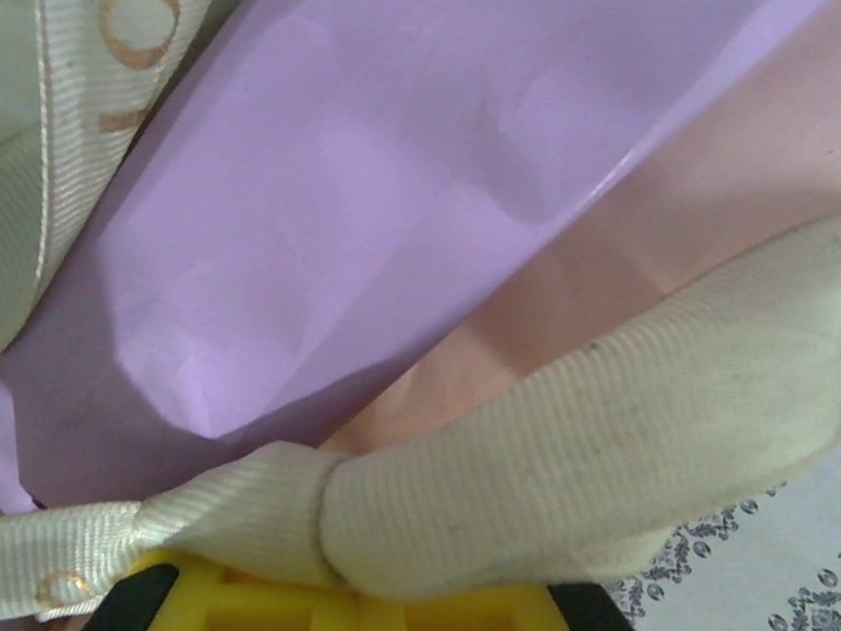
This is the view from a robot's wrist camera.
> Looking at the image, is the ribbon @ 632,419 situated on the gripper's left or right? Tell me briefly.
Right, that's it.
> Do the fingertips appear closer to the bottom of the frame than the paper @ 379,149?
Yes.
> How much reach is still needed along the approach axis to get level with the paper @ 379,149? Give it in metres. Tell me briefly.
About 0.010 m along the axis.
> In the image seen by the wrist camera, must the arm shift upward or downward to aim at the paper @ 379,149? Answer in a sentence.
Go up to aim at the paper @ 379,149.
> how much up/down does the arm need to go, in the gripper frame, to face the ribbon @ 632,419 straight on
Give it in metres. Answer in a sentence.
Nudge it 0.035 m up.
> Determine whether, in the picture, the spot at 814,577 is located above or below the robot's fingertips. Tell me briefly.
The spot at 814,577 appears below the robot's fingertips in the picture.
